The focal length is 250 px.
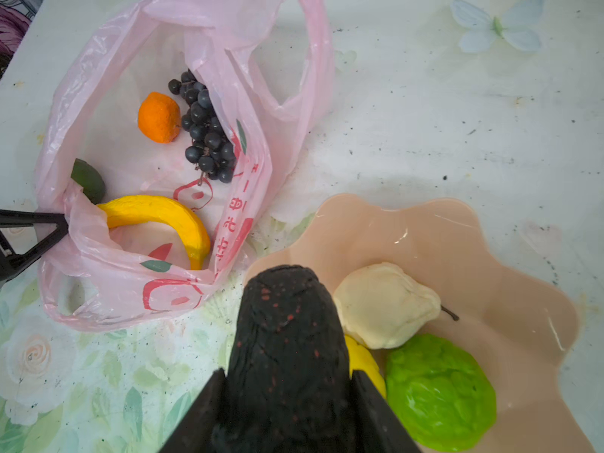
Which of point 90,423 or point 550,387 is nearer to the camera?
point 550,387

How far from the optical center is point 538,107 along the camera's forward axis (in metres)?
0.303

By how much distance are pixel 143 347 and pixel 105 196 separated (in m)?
0.202

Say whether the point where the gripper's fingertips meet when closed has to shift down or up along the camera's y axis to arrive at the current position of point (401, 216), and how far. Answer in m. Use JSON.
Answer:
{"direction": "up", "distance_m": 0.063}

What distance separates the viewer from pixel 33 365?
27.9 cm

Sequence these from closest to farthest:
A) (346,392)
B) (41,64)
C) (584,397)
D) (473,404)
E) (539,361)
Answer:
(346,392) < (473,404) < (539,361) < (584,397) < (41,64)

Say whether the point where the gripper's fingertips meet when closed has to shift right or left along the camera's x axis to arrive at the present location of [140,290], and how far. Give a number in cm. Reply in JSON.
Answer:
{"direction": "left", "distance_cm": 14.6}

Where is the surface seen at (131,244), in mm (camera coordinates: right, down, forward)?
(-217, 22, 312)

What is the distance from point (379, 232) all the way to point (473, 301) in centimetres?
9.6

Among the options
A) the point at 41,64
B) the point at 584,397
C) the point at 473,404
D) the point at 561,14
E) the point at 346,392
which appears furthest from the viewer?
the point at 41,64

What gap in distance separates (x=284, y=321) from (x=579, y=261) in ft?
1.038

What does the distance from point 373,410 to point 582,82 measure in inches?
16.49

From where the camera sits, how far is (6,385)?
276 millimetres

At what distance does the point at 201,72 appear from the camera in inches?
10.50

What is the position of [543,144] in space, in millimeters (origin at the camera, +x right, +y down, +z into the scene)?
(256, -81, 290)

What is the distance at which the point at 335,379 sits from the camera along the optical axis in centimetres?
7.6

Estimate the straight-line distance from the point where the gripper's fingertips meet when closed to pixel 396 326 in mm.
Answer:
127

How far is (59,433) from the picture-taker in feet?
0.834

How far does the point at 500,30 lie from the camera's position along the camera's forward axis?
338 millimetres

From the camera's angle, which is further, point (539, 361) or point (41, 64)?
point (41, 64)

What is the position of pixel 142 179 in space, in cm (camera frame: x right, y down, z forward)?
(-21.9, -5.9, 33.9)

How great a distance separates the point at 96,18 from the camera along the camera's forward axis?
44.6 cm

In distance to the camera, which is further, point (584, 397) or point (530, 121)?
point (530, 121)

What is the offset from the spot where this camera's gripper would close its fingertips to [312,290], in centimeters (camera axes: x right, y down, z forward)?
(1.0, -3.3, 0.2)

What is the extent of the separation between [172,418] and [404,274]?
10.48 inches

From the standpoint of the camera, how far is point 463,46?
0.338 meters
